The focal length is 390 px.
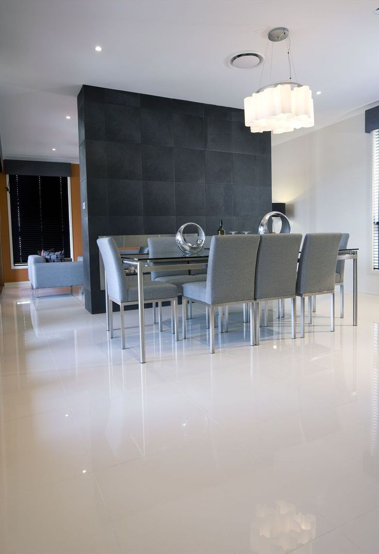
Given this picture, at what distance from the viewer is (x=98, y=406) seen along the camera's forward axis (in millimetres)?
2033

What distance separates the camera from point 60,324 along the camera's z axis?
4.17m

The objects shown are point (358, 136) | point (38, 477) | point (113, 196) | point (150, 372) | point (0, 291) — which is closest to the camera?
point (38, 477)

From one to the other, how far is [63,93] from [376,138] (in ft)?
14.0

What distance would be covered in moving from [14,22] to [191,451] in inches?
137

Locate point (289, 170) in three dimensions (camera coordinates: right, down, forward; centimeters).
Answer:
(184, -197, 716)

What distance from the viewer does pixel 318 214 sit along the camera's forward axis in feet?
21.7

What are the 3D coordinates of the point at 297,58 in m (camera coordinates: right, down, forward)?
(1.10, -2.23, 3.96)

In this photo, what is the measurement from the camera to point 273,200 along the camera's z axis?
7652 mm

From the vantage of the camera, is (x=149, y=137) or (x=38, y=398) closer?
(x=38, y=398)

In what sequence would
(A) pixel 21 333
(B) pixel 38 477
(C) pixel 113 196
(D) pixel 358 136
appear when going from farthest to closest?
(D) pixel 358 136
(C) pixel 113 196
(A) pixel 21 333
(B) pixel 38 477

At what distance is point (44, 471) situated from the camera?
1.47 m

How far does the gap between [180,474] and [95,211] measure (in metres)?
3.71

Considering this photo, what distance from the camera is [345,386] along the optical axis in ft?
7.32

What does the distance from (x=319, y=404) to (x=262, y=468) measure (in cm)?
66

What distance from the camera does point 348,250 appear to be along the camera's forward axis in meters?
3.73

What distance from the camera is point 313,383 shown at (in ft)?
7.50

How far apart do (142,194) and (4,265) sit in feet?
16.0

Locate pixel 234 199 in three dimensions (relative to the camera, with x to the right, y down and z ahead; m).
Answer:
(0.65, -1.13, 5.63)

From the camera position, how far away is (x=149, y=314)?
15.0 feet

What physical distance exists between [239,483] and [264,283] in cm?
194

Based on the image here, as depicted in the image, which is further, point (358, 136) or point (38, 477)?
point (358, 136)

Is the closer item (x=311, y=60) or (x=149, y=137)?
(x=311, y=60)
